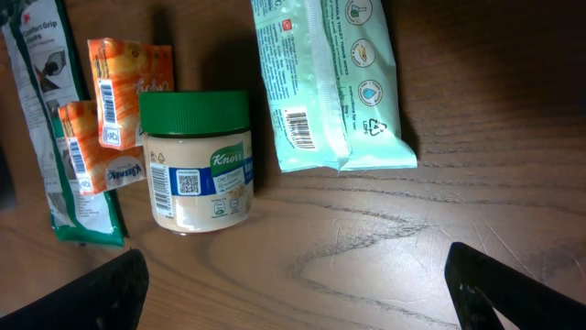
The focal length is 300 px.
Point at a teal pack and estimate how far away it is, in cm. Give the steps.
Position in the image: (328, 64)
Opposite edges: (267, 96), (396, 71)
Span in the image = √((396 - 267)² + (96 - 71)²) = 131 px
Real span ≈ 7.2 cm
Depth = focal length · real span / span in the image = 300 · 7.2 / 131 = 16.5 cm
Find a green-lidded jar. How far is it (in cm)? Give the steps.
Position in the image: (196, 122)
Opposite edges: (193, 92), (203, 231)
Span in the image = √((203 - 193)² + (231 - 92)²) = 139 px
Real span ≈ 7.9 cm
Depth = focal length · real span / span in the image = 300 · 7.9 / 139 = 17.1 cm
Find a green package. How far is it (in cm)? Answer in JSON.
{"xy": [35, 24], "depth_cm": 29.4}
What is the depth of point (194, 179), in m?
0.165
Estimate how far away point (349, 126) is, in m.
0.157
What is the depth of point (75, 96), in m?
0.295
